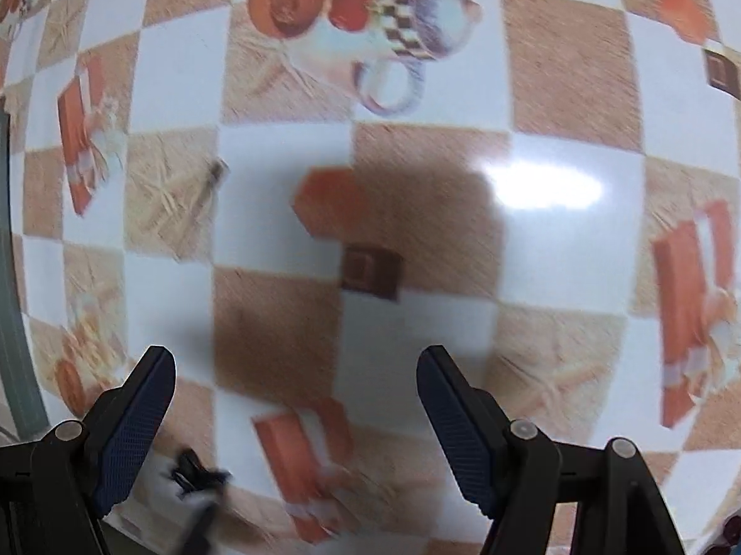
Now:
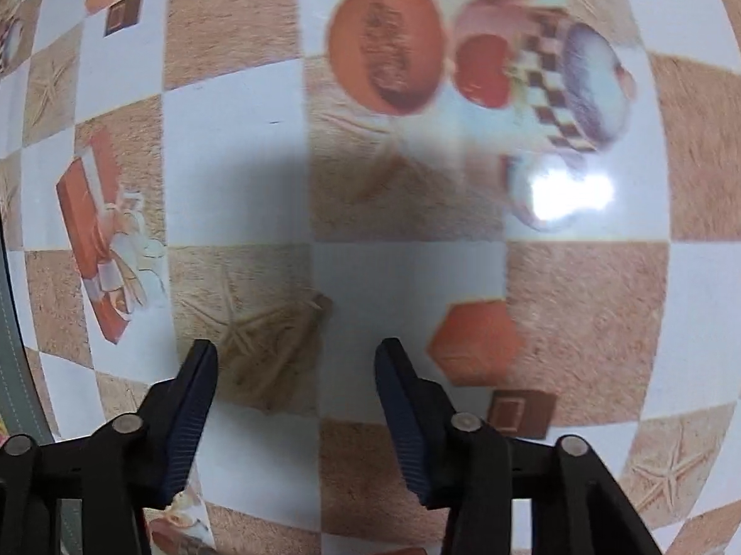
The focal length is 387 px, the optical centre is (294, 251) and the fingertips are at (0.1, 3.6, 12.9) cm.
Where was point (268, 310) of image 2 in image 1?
[187, 175]
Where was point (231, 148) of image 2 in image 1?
[178, 65]
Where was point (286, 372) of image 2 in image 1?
[193, 225]
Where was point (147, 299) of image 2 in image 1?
[109, 176]
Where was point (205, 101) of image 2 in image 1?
[167, 34]
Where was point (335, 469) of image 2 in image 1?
[224, 315]
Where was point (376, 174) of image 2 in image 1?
[265, 78]
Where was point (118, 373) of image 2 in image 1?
[80, 241]
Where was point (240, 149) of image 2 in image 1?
[183, 65]
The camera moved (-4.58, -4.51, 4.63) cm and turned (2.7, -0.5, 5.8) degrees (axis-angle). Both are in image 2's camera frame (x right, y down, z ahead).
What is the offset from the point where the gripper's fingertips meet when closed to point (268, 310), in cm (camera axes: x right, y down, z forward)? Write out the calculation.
Match in image 1: (187, 175)
Lens distortion: small
Corrected for the turn = (187, 175) rotated by (-2.7, 0.5, -5.8) degrees = (185, 205)
Shift in y = 205 − 310 = -105 px
Pixels from centre = 205 − 251 = -46 px
Depth = (focal length × move down − pixels from centre × move ahead) / shift = (387 × (-4.51) − (-46) × 4.63) / (-105) = (-1745.37 − (-212.98)) / (-105) = -1532.39 / (-105) = 14.6 cm
Right of the camera = (x − centre x) × depth / focal length = (268 − 294) × 14.6 / 387 = -1.0 cm
Down from the camera = (y − centre y) × depth / focal length = (310 − 251) × 14.6 / 387 = 2.2 cm
From the fingertips = (right, down, depth) − fingertips = (-1.0, 2.2, 14.6) − (0.1, 3.6, 12.9) = (-1.1, -1.4, 1.7) cm
Between the fingers? no
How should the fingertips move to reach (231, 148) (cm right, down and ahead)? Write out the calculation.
Match in image 1: (178, 65)
Lens distortion: too large to triangulate
Estimated depth ≈ 14.1 cm
Right of the camera ≈ -2.4 cm
Down from the camera ≈ -3.9 cm
From the fingertips = (right, down, depth) − fingertips = (-2.4, -3.9, 14.1) − (0.1, 3.6, 12.9) = (-2.5, -7.5, 1.2) cm
Between the fingers? no
